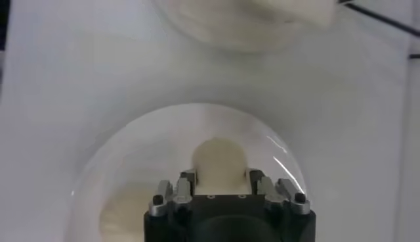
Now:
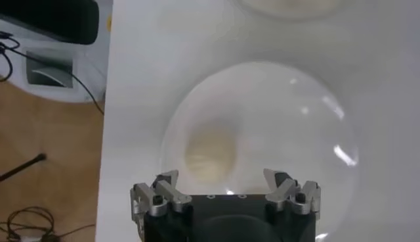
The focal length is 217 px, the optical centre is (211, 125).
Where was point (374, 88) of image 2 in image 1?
[328, 129]
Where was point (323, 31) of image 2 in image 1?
[274, 66]
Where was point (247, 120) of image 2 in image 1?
[184, 169]
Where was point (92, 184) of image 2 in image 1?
hidden
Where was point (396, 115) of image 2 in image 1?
[350, 158]
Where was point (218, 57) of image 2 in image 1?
[151, 92]
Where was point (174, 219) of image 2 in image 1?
on the gripper
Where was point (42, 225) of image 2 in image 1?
out of view
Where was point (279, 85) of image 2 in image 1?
[222, 128]
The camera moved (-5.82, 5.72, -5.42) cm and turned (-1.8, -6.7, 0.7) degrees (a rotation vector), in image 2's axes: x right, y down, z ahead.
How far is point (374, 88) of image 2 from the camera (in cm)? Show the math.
In image 1: (328, 129)
Lens distortion: small
With the camera's turn undone = (328, 129) rotated by (1.8, 6.7, -0.7) degrees = (363, 121)
Shift in y = 121 - 88 = 33 px
Pixels from centre = 121 - 125 = -4 px
Depth = (focal length * move down - pixels from centre * move ahead) / shift = (217 * 5.72 - (-4) * (-5.42)) / 33 = (1241.24 - 21.68) / 33 = 1219.56 / 33 = 37.0 cm
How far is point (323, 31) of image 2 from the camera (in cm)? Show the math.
In image 1: (274, 66)
Lens distortion: small
With the camera's turn undone = (274, 66) rotated by (1.8, 6.7, -0.7) degrees = (303, 55)
Shift in y = 55 - 31 = 24 px
Pixels from centre = 55 - 125 = -70 px
Depth = (focal length * move down - pixels from centre * move ahead) / shift = (217 * 5.72 - (-70) * (-5.42)) / 24 = (1241.24 - 379.4) / 24 = 861.84 / 24 = 35.9 cm
